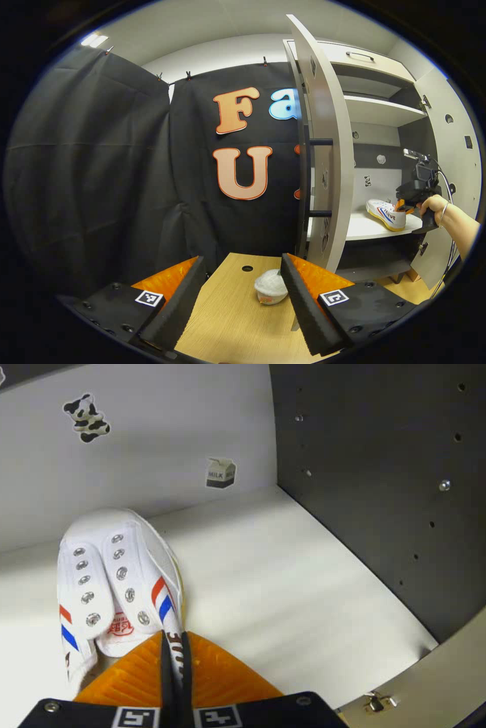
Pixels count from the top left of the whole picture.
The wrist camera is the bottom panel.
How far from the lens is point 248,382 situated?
25.0 cm

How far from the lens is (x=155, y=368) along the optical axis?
0.203 meters

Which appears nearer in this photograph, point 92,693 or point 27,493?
point 92,693

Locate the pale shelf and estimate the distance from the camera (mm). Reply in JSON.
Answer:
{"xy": [310, 590], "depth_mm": 230}

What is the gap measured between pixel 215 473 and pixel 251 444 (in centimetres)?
5.9

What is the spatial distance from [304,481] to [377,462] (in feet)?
0.387

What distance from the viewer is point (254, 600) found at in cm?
22.6

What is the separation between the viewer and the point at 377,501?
7.76 inches

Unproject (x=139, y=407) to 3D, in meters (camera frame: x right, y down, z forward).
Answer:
(-0.095, -0.152, 0.225)

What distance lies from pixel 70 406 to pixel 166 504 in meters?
0.169

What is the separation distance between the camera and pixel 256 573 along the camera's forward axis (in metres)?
0.250

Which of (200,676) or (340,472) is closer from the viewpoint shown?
(200,676)

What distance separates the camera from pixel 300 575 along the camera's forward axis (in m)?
0.244

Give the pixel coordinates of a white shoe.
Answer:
[118,582]

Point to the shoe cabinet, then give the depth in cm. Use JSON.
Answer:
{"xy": [381, 406], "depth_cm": 14.8}

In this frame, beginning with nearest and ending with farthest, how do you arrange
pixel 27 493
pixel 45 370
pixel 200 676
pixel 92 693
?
1. pixel 92 693
2. pixel 200 676
3. pixel 45 370
4. pixel 27 493

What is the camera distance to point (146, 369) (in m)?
0.200

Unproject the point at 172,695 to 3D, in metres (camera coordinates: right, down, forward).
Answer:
(-0.022, 0.068, 0.093)

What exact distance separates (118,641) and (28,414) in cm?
24.6

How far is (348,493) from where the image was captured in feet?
0.748
